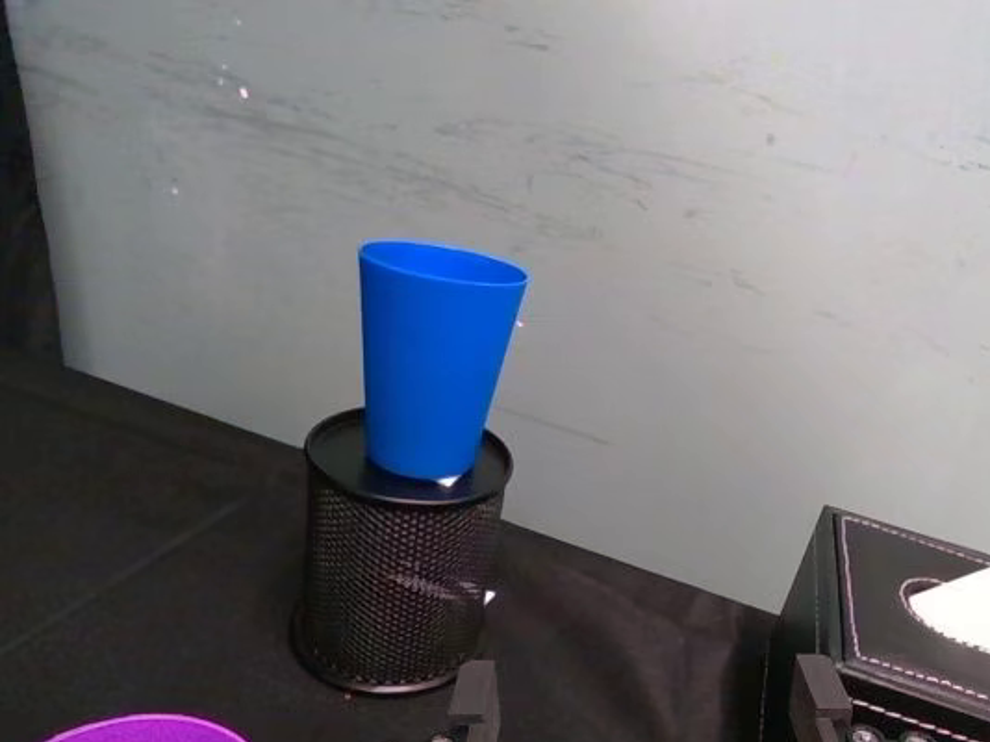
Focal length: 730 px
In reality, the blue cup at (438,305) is 50 mm wide.
